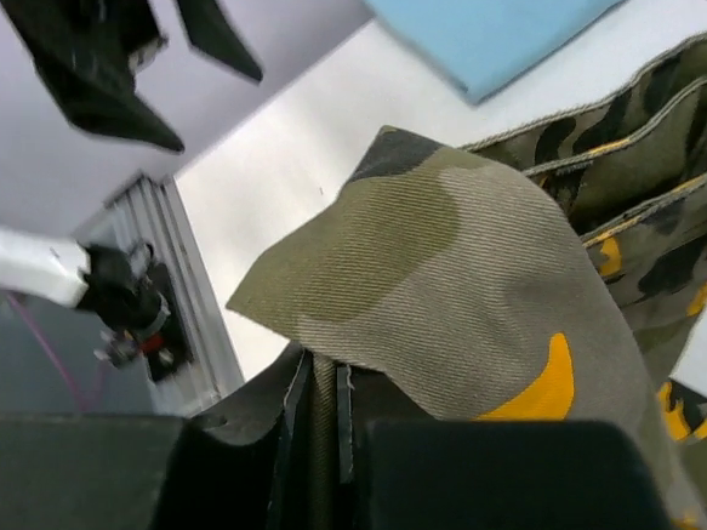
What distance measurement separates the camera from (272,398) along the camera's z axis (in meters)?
0.087

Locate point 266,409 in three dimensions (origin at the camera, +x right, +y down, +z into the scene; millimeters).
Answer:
(-15, 25, 81)

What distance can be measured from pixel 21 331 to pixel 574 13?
102.8cm

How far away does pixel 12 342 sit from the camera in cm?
86.4

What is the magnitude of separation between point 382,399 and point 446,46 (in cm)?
68.2

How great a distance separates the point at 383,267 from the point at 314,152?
0.652m

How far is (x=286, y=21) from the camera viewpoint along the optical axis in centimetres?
79.8

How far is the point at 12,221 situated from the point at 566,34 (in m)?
0.912

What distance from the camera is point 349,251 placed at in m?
0.108

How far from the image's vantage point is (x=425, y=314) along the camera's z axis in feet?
0.353

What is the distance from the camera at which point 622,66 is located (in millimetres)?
566

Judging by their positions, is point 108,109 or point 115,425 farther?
point 108,109

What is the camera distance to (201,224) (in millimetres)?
777

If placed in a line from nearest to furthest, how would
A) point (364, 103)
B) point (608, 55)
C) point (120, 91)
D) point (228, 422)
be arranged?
point (228, 422)
point (120, 91)
point (608, 55)
point (364, 103)

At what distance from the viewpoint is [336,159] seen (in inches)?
27.80

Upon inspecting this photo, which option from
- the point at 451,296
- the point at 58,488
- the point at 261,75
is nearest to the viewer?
the point at 58,488

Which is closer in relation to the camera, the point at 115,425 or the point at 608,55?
the point at 115,425

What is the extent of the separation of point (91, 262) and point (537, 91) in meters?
0.597

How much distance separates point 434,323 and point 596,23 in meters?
0.663

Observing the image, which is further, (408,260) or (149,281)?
(149,281)

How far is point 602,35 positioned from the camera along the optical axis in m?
0.599

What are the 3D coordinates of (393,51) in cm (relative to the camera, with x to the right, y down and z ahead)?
(6.3, -33.7, 76.1)

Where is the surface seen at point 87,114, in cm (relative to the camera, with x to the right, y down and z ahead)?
(-18.5, -10.4, 33.0)
